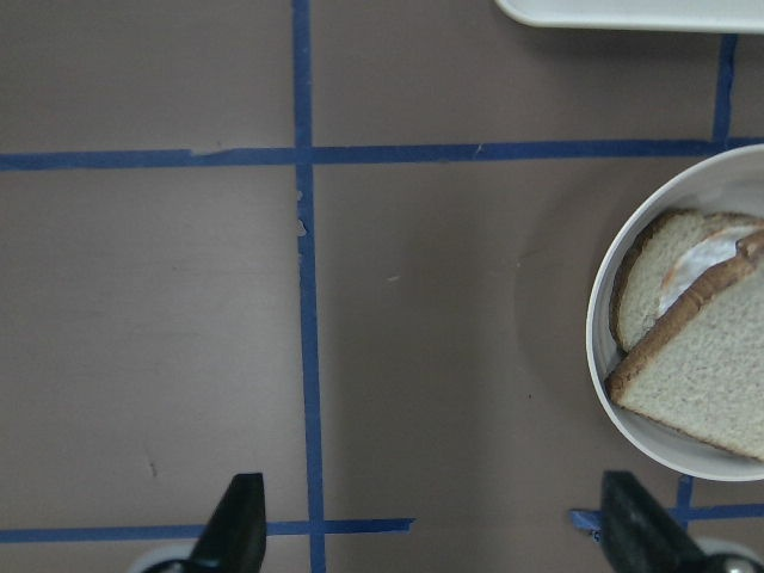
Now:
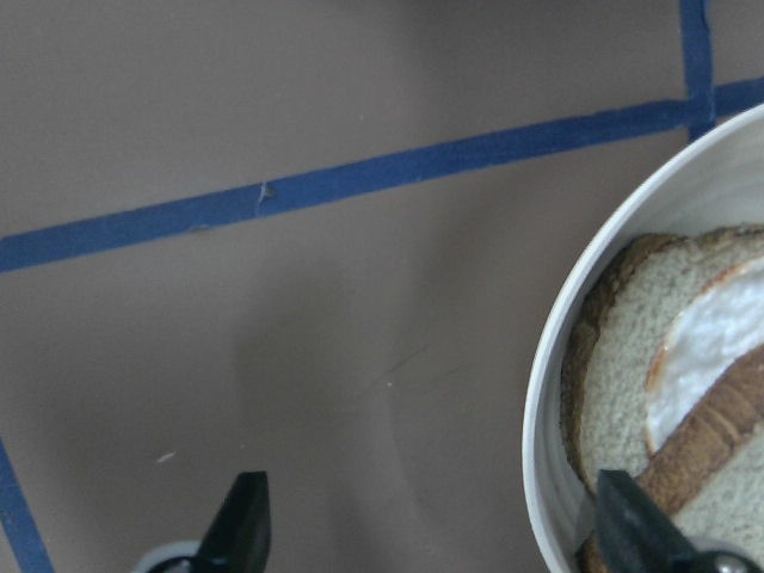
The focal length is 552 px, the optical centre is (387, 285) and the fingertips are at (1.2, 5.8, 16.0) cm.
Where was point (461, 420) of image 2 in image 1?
[552, 295]
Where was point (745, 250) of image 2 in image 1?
[729, 223]
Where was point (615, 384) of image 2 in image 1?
[644, 284]
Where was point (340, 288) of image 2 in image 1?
[504, 207]
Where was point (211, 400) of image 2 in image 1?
[423, 252]
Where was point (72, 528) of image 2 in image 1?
[334, 307]
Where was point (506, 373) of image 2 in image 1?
[582, 273]
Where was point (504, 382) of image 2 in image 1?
[580, 279]
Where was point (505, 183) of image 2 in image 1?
[603, 168]
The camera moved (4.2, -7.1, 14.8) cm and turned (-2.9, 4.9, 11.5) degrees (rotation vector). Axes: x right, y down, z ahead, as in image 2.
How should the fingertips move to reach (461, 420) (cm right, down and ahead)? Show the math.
Match in image 1: (552, 295)
Lens distortion: small
Without the rotation = (552, 295) rotated by (2.9, -4.9, -11.5) degrees = (498, 240)
Disparity in y = 240 − 420 = -180 px
Pixels from centre = 240 − 285 = -45 px
Depth = (focal length × move down − pixels from centre × move ahead) ÷ disparity = (552 × (-7.1) − (-45) × 14.8) ÷ (-180) = (-3919.2 − (-666)) ÷ (-180) = -3253.2 ÷ (-180) = 18.1 cm
Right of the camera = (x − centre x) × depth ÷ focal length = (461 − 387) × 18.1 ÷ 552 = 2.4 cm
Down from the camera = (y − centre y) × depth ÷ focal length = (420 − 285) × 18.1 ÷ 552 = 4.4 cm
Offset = (right, down, depth) − fingertips = (2.4, 4.4, 18.1) − (1.2, 5.8, 16.0) = (1.2, -1.4, 2.1) cm
If I closed now, would that point be between the fingertips? no
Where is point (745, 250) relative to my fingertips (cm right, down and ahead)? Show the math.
Match in image 1: (729, 223)
Lens distortion: small
Without the rotation = (729, 223) rotated by (2.9, -4.9, -11.5) degrees = (649, 138)
Disparity in y = 138 − 250 = -112 px
Pixels from centre = 138 − 285 = -147 px
Depth = (focal length × move down − pixels from centre × move ahead) ÷ disparity = (552 × (-7.1) − (-147) × 14.8) ÷ (-112) = (-3919.2 − (-2175.6)) ÷ (-112) = -1743.6 ÷ (-112) = 15.6 cm
Right of the camera = (x − centre x) × depth ÷ focal length = (745 − 387) × 15.6 ÷ 552 = 10.1 cm
Down from the camera = (y − centre y) × depth ÷ focal length = (250 − 285) × 15.6 ÷ 552 = -1.0 cm
Offset = (right, down, depth) − fingertips = (10.1, -1.0, 15.6) − (1.2, 5.8, 16.0) = (8.9, -6.8, -0.4) cm
If I closed now, would that point be between the fingertips? no
